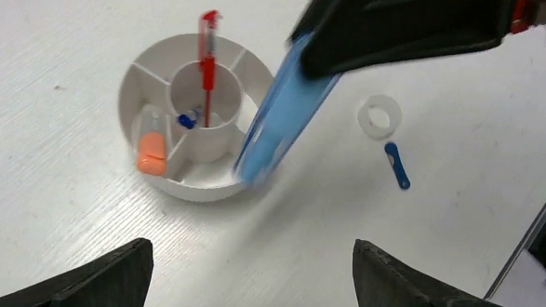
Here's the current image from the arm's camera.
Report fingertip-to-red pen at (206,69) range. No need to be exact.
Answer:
Roughly 205 millimetres.
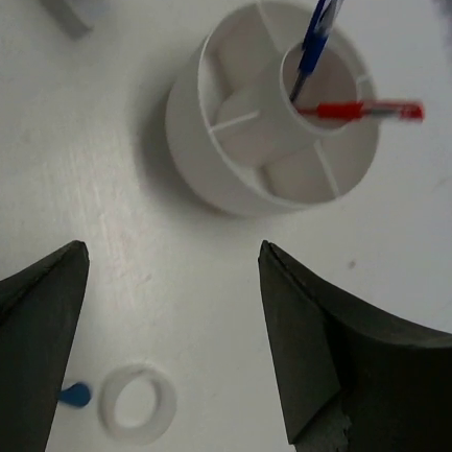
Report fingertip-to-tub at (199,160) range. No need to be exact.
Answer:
Roughly 136 millimetres.
